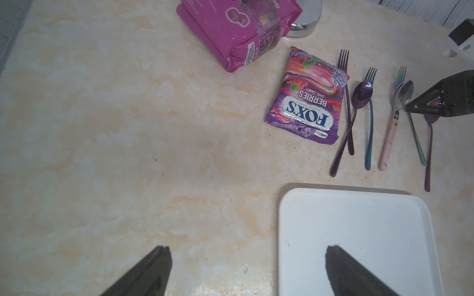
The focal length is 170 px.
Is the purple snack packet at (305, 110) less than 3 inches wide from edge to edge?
nope

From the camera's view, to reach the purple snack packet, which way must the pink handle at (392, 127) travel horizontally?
left

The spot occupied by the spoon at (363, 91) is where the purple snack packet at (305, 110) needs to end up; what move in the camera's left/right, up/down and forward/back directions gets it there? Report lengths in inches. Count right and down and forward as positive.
[5.1, -1.8, 1.7]

